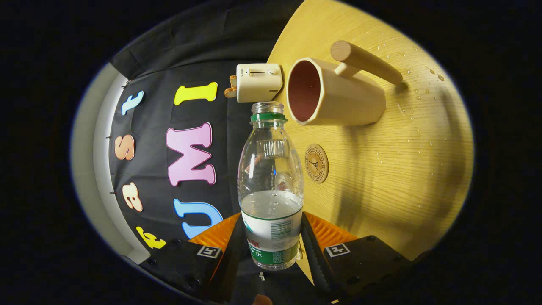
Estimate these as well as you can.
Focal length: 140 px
Q1. In three-dimensional space, how far apart are the coaster at (x=316, y=163) and the handled cup at (x=339, y=95)? No need to be exact. Reply in plain English.
A1. The estimated distance from the handled cup at (x=339, y=95) to the coaster at (x=316, y=163) is 0.21 metres.

Q2. Could you estimate how much farther the coaster at (x=316, y=163) is from the camera than the spot at (x=365, y=235)? No need to be exact. Reply in plain English.
A2. Compared with the spot at (x=365, y=235), the coaster at (x=316, y=163) is farther from the lens by 0.14 metres.

Q3. Find the distance between the handled cup at (x=339, y=95) and the camera. No need to be exact. Reply in plain English.
A3. The image puts the handled cup at (x=339, y=95) at a depth of 0.10 metres.

